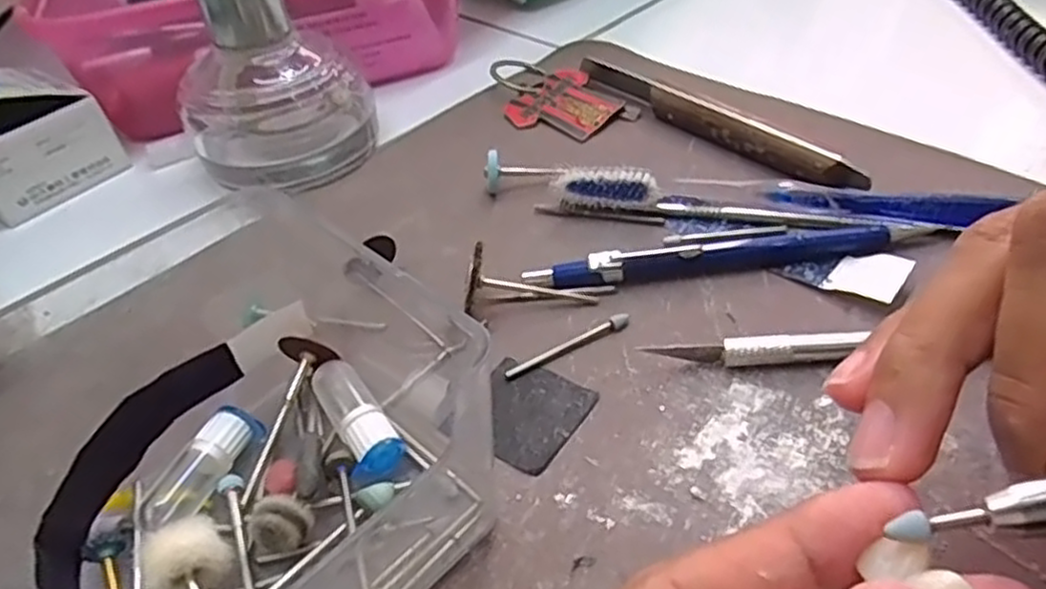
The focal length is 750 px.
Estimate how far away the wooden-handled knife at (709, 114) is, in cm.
30.6
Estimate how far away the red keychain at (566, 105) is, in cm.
34.2
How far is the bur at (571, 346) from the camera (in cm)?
22.6
